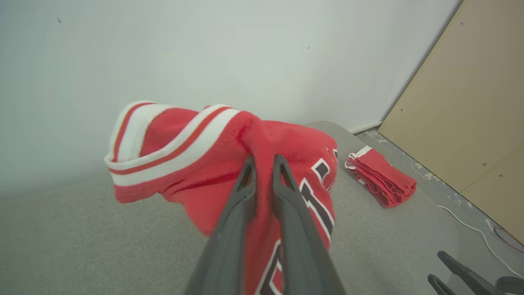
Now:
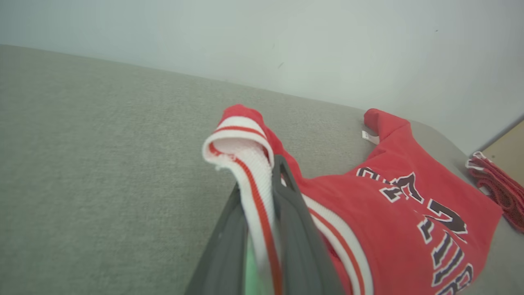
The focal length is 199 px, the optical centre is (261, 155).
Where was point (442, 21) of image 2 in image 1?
[303, 40]
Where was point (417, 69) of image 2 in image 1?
[300, 79]
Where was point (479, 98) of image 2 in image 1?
[364, 75]
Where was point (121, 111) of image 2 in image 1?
[58, 266]
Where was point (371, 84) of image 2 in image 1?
[268, 105]
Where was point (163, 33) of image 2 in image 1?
[65, 148]
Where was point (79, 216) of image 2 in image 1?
out of view
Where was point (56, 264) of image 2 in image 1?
out of view
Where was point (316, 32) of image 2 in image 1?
[200, 92]
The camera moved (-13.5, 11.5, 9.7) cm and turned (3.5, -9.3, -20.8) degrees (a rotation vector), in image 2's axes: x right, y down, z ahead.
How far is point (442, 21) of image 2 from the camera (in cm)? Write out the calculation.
Match in image 1: (303, 40)
Lens distortion: too large to triangulate
Depth ≈ 47.4 cm
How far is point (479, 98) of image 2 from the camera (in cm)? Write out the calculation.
Match in image 1: (364, 75)
Lens distortion: too large to triangulate
Depth ≈ 69.2 cm
